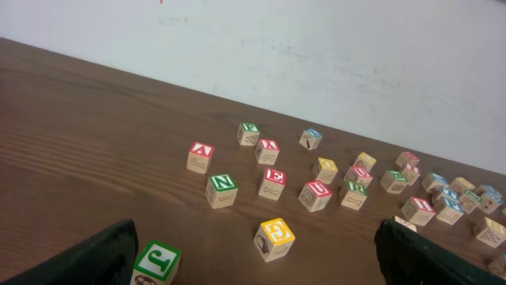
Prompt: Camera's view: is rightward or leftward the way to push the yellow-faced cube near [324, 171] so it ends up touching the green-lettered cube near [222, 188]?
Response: Leftward.

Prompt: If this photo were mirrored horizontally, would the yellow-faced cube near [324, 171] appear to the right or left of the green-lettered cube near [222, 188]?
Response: Left.

